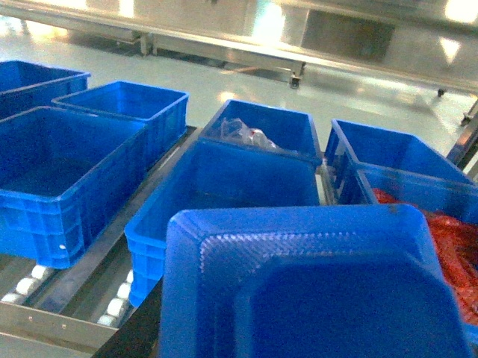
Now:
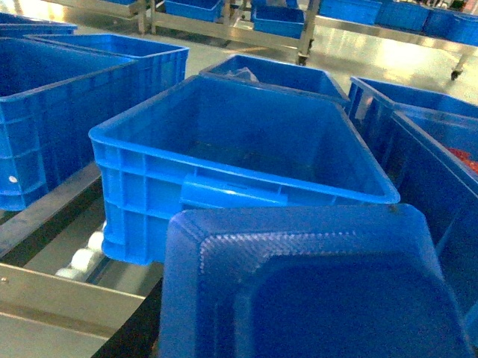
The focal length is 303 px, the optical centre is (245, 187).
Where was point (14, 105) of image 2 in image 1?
[66, 201]
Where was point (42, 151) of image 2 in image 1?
[82, 223]
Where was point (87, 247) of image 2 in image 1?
[117, 296]
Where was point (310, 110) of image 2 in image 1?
[289, 169]
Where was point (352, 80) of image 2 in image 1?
[332, 125]
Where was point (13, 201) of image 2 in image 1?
[61, 261]
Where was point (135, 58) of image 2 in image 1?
[145, 121]
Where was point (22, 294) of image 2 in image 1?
[75, 335]
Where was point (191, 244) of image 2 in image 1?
on the gripper
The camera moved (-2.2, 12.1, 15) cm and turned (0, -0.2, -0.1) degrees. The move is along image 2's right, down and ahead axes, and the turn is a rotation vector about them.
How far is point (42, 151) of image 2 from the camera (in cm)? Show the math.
Match in image 1: (82, 223)
Lens distortion: small
Corrected for the turn = (82, 223) rotated by (0, 0.2, 0.1) degrees = (83, 223)
Shift in y = 223 − 151 = 72 px
Pixels from centre = 223 − 187 = 36 px
Depth = (focal length × move down − pixels from centre × move ahead) ÷ shift = (303 × 12.1 − 36 × 15) ÷ 72 = (3666.3 − 540) ÷ 72 = 3126.3 ÷ 72 = 43.4 cm
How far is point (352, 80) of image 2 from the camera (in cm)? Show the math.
Match in image 1: (332, 125)
Lens distortion: small
Corrected for the turn = (332, 125) rotated by (0, 0.2, 0.1) degrees = (333, 125)
Shift in y = 125 − 80 = 45 px
Pixels from centre = 125 − 187 = -62 px
Depth = (focal length × move down − pixels from centre × move ahead) ÷ shift = (303 × 12.1 − (-62) × 15) ÷ 45 = (3666.3 − (-930)) ÷ 45 = 4596.3 ÷ 45 = 102.1 cm
